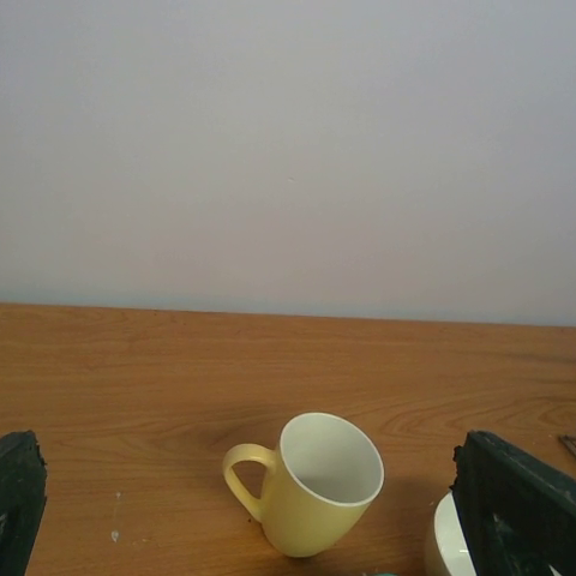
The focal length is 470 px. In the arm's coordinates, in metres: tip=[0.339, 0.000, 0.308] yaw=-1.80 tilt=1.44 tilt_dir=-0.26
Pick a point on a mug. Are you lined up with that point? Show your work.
Mug: at (324, 474)
Where the gripper would land if lowered straight down: below the image
Gap right in the image ≈ 0.120 m
Gap up in the image ≈ 0.184 m
Image right, in the arm's axes = (cos(yaw), sin(yaw)) = (cos(-1.80), sin(-1.80)) = (-0.227, -0.974)
Image up, in the arm's axes = (-sin(yaw), cos(yaw)) = (0.974, -0.227)
Move = gap right × image right + gap up × image up = 0.120 × (-0.227, -0.974) + 0.184 × (0.974, -0.227) = (0.152, -0.159) m
New position = tip + move = (0.339, 0.000) + (0.152, -0.159) = (0.491, -0.159) m
Length of the move = √(0.152² + (-0.159)²) = 0.220 m
Lined up (within 0.02 m)? 0.220 ≥ 0.02, so no
